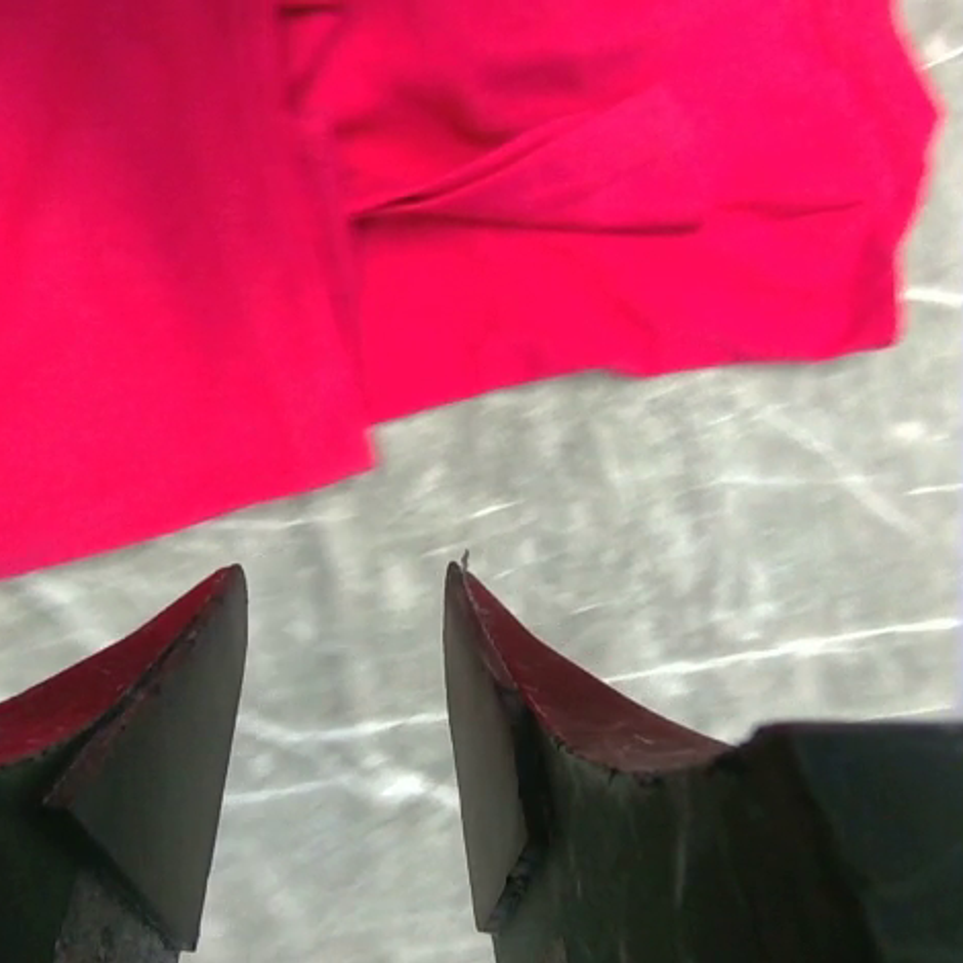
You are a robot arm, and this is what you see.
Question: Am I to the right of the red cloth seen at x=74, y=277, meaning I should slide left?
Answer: Yep

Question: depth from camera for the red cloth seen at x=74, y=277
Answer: 0.209m

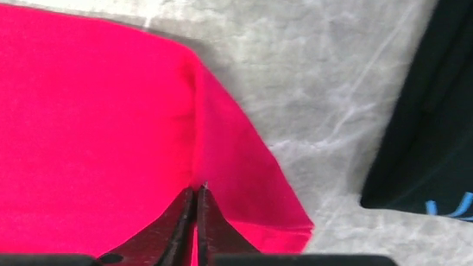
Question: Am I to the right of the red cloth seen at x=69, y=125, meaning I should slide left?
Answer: Yep

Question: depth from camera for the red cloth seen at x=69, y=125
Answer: 0.140m

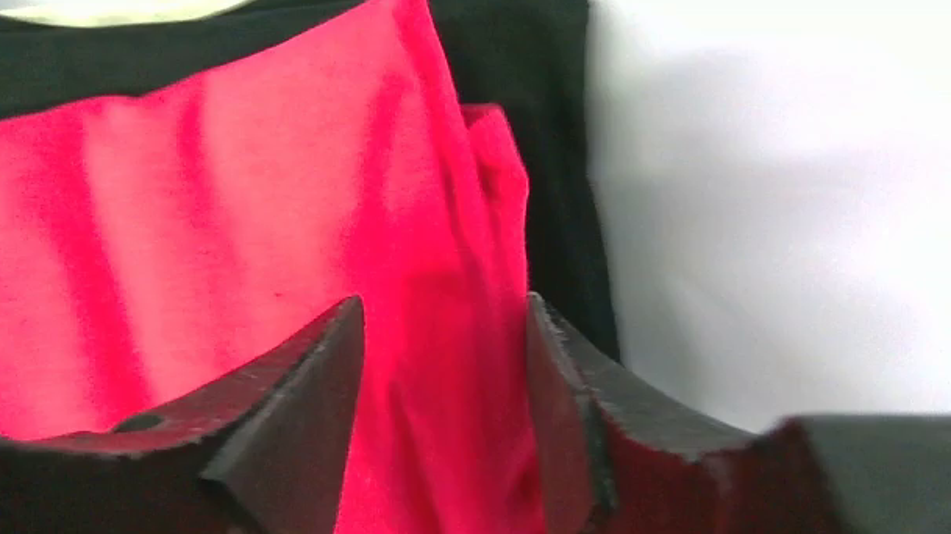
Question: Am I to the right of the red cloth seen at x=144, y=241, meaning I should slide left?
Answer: Yep

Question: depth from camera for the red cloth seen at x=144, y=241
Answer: 0.167m

